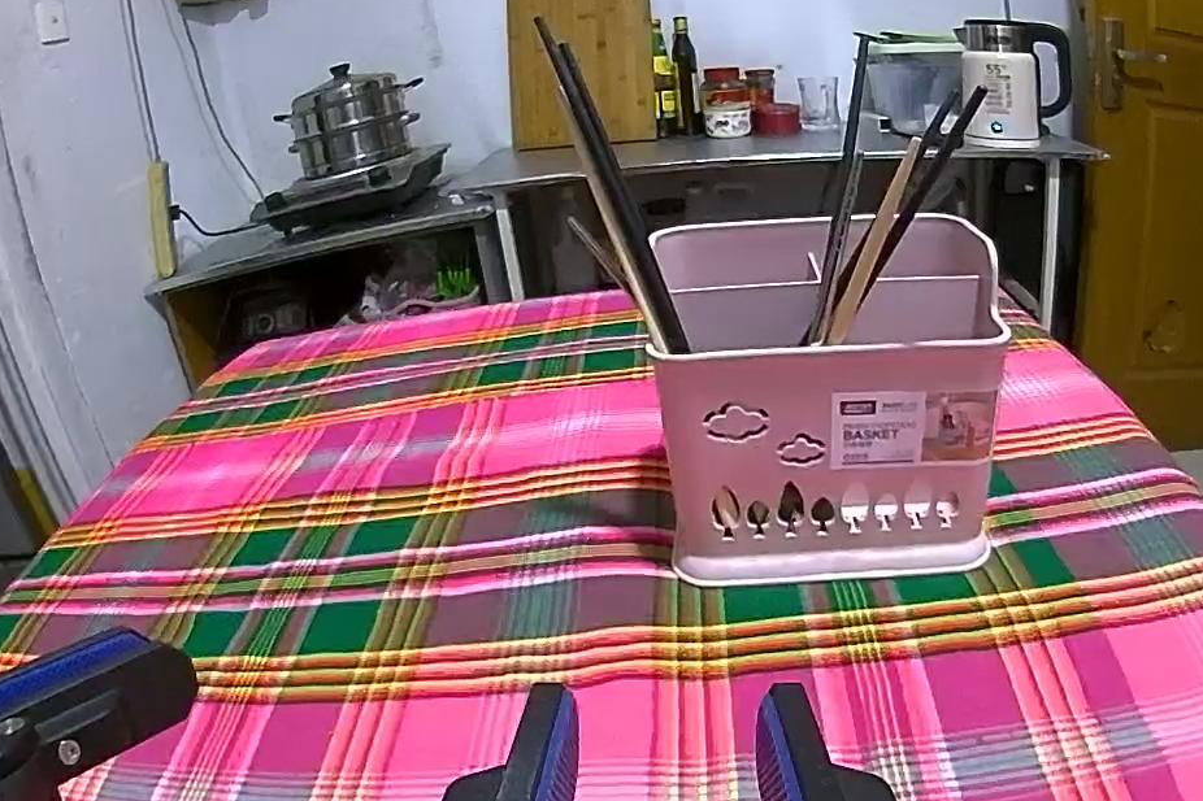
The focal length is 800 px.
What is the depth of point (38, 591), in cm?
41.4
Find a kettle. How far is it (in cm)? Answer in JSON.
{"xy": [1000, 57], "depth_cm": 113.4}
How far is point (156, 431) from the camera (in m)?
0.61
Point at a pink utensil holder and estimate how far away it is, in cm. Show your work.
Location: (812, 462)
Endpoints: (660, 405), (997, 393)
Size in pixels = √((997 − 660)² + (405 − 393)²) = 337 px
True size ≈ 13.9 cm
Distance from the camera = focal length × true size / size in pixels = 800 × 13.9 / 337 = 33.0 cm
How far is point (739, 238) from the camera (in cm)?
37.1
